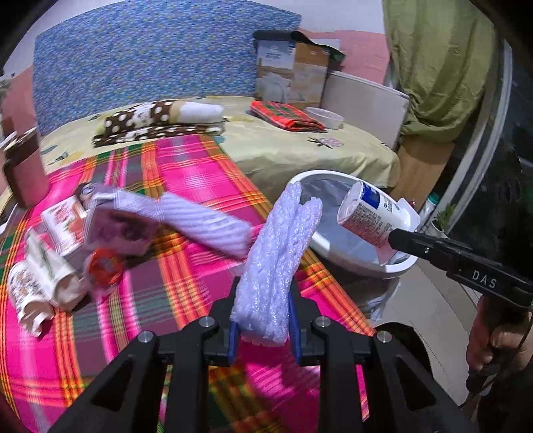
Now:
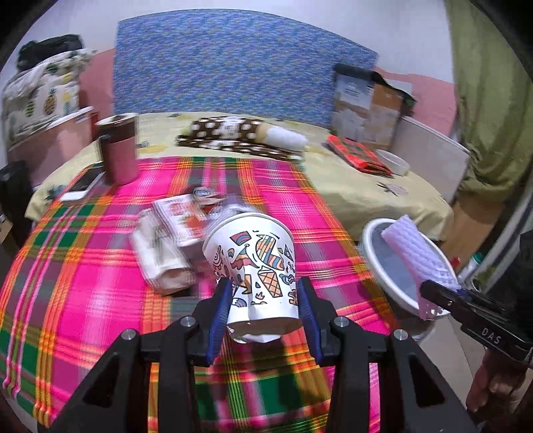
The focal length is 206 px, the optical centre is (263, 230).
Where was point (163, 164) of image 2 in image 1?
[71, 171]
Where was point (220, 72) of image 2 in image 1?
[135, 62]
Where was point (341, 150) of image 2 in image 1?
[265, 113]
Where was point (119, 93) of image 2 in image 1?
[40, 110]
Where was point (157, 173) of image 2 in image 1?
[65, 182]
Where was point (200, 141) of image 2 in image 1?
[115, 137]
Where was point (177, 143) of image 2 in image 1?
[94, 145]
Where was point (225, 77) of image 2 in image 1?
[141, 66]
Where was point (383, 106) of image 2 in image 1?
[308, 63]
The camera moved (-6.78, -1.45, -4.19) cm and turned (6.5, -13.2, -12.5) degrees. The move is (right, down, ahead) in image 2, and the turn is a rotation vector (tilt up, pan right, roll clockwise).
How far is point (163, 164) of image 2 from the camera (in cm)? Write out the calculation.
In image 1: (71, 171)
Lens distortion: too large to triangulate
Depth by eye ≈ 41.1 cm
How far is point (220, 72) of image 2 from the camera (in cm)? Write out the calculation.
In image 1: (135, 62)
Lens distortion: too large to triangulate
Depth by eye ≈ 103.2 cm
